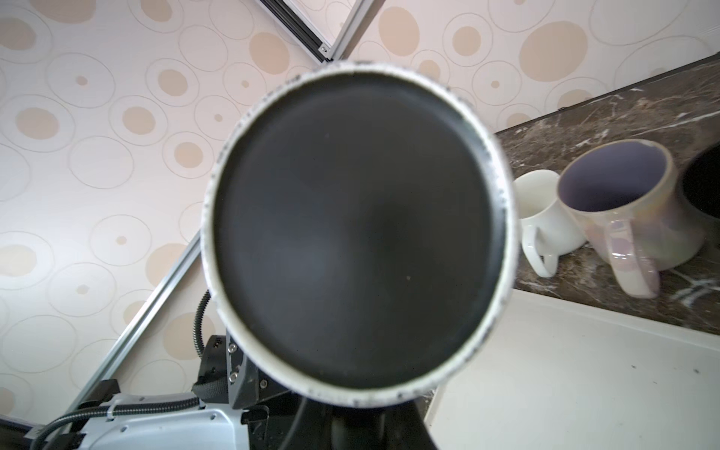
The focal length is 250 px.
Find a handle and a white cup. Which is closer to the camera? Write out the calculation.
Handle: pixel (633, 267), depth ≈ 21.9 cm
White cup: pixel (553, 236), depth ≈ 32.8 cm
Compare the depths: 21.9 < 32.8
Closer to the camera: handle
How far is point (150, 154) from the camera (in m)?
0.57
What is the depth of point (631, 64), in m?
0.42
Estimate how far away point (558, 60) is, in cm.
47.0
